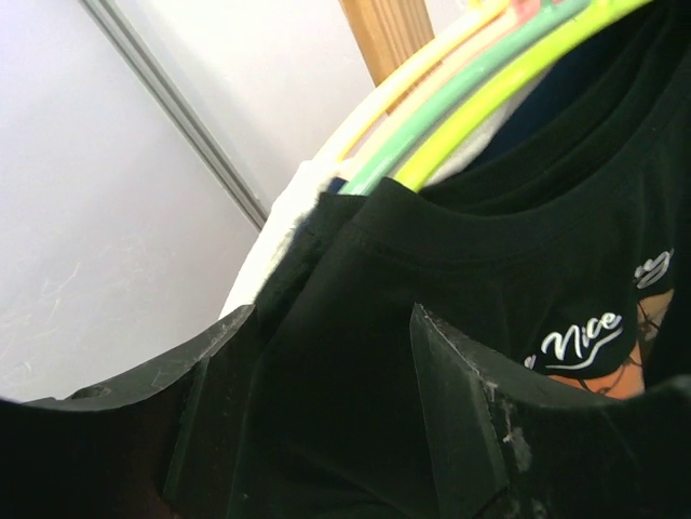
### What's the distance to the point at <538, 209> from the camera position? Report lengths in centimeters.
17.1 cm.

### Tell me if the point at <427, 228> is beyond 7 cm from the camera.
Yes.

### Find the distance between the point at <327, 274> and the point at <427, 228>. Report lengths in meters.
0.037 m.

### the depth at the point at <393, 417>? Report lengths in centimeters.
16.6 cm.

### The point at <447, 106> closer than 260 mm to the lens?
Yes.

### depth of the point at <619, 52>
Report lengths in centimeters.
19.8 cm.

